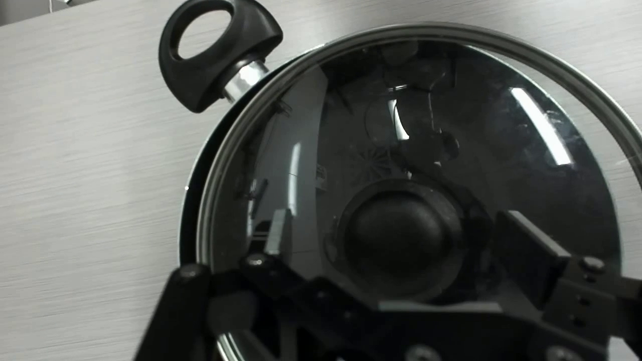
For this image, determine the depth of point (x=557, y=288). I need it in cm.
9.7 cm

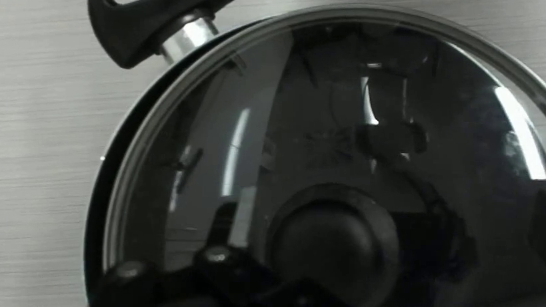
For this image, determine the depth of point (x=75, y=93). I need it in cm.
39.2 cm

